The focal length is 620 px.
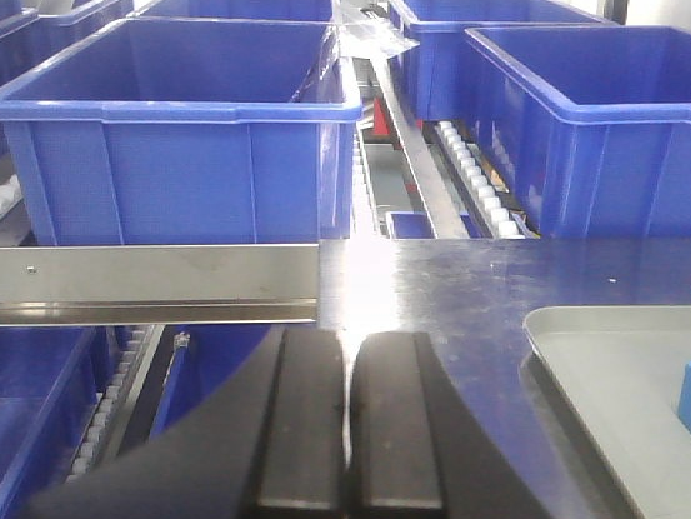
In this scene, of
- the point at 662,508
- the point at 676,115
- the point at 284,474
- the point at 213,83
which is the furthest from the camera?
the point at 213,83

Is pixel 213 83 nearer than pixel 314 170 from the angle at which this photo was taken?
No

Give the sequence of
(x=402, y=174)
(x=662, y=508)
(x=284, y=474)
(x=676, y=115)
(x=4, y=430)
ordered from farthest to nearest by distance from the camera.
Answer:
(x=4, y=430), (x=402, y=174), (x=676, y=115), (x=662, y=508), (x=284, y=474)

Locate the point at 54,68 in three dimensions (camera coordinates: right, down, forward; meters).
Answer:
(-0.325, -0.214, 0.679)

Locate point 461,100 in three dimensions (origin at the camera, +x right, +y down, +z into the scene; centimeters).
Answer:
(19.5, -26.7, 102.9)

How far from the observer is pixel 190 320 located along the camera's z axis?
65.7cm

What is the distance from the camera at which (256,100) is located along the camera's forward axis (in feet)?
3.254

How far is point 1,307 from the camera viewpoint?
64.0cm

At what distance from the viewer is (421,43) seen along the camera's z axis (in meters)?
1.006

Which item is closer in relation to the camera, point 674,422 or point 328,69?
point 674,422

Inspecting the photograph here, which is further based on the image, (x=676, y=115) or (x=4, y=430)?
(x=4, y=430)

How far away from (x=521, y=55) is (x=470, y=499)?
101.0 centimetres

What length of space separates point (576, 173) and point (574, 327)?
0.747 feet

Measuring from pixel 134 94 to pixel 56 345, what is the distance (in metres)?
0.519

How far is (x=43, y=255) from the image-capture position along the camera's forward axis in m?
0.616

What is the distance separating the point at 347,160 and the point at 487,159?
336 millimetres

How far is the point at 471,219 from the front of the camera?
0.816m

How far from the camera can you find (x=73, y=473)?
984 mm

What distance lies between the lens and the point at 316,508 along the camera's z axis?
7.4 centimetres

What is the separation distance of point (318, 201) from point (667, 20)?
3.372 ft

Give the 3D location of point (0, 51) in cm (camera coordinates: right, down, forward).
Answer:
(-47.1, -28.4, 82.8)

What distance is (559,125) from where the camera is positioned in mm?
614
